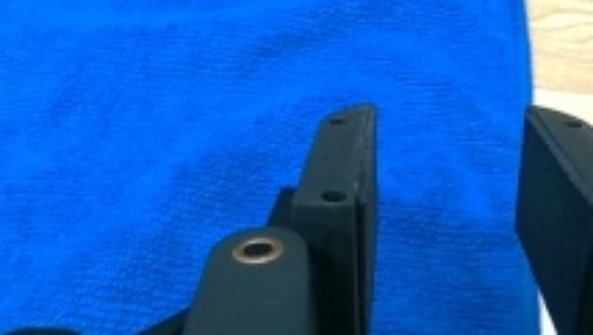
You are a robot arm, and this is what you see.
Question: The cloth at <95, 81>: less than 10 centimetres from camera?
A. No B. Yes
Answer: A.

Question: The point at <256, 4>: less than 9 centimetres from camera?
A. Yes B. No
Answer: B.

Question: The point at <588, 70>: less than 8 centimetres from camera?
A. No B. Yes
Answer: A.

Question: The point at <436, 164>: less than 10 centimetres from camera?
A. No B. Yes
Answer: A.

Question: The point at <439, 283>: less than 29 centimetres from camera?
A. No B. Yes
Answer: B.

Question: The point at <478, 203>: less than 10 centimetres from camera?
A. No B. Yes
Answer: A.

